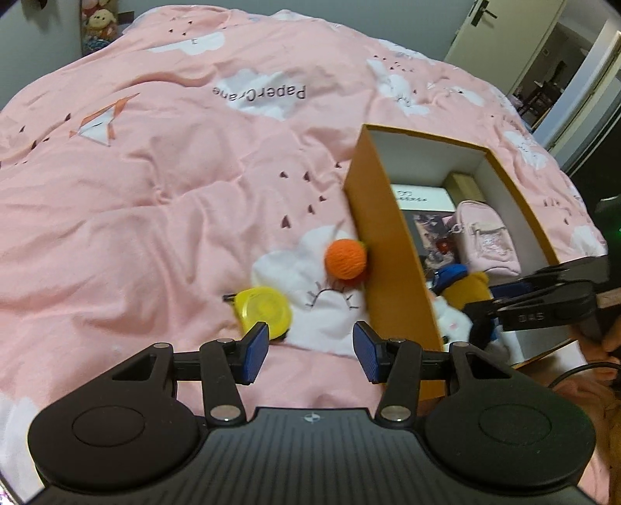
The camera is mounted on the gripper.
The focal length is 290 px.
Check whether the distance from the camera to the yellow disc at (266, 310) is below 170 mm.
No.

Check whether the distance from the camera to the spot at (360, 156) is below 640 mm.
Yes.

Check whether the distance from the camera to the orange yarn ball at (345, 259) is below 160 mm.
No.

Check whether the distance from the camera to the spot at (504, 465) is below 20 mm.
No.

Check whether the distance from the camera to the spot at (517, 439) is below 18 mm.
No.

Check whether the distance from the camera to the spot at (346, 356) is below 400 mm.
Yes.

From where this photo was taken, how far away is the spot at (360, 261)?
About 287 mm.

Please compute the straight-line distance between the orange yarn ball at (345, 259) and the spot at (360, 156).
About 124 mm.

